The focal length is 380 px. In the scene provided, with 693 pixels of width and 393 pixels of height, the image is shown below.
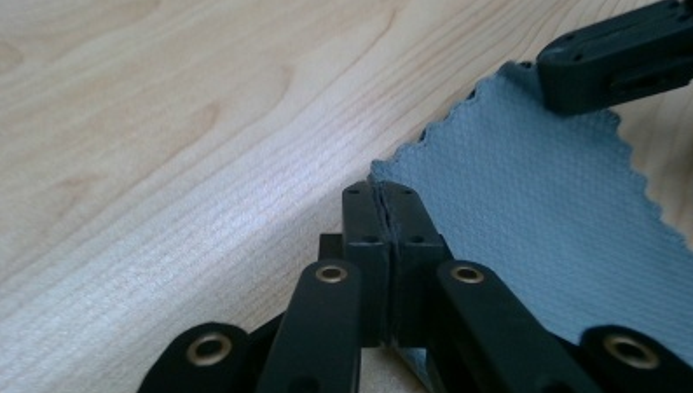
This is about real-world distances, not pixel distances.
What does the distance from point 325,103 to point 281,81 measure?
0.76 inches

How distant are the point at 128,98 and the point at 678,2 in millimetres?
181

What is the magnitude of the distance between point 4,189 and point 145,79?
0.056 meters

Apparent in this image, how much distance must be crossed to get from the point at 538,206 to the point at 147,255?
0.420 feet

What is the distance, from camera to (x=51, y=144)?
0.386ft

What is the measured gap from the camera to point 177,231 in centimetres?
11.4

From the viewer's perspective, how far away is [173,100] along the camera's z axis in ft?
0.438

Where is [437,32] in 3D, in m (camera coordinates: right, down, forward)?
(0.043, -0.077, 0.177)

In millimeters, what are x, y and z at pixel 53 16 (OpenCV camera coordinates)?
(-111, -68, 139)

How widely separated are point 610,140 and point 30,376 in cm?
20.0

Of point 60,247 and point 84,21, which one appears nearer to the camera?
point 60,247

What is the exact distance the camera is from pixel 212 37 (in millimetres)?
150

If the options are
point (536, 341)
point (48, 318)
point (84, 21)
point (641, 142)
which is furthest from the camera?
point (641, 142)

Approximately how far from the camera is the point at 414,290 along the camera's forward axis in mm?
76

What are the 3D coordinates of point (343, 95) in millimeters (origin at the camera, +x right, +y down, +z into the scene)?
(-1, -40, 150)

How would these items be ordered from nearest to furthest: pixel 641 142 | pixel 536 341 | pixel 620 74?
pixel 536 341, pixel 620 74, pixel 641 142

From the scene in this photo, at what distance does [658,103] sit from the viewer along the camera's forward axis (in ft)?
0.610

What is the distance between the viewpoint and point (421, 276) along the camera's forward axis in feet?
0.249

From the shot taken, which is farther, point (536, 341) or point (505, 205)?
point (505, 205)

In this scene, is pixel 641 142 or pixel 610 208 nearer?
pixel 610 208

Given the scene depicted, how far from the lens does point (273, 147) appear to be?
5.25 inches

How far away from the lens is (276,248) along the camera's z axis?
11.8 cm

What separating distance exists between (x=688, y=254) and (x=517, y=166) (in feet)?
0.219
